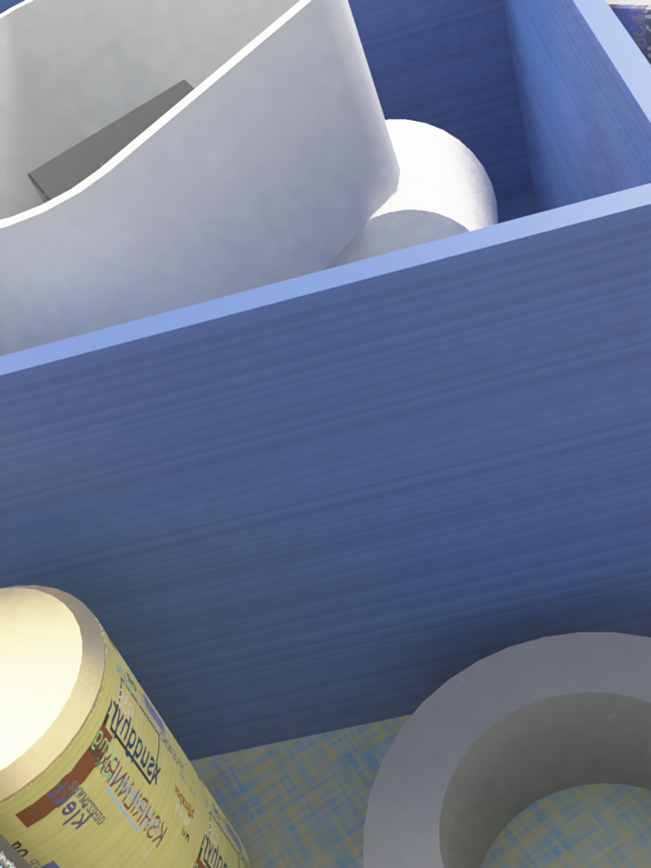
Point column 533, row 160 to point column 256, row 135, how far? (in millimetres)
249 millimeters
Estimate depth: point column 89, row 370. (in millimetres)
266 millimeters
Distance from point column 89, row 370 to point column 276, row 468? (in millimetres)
56 millimeters
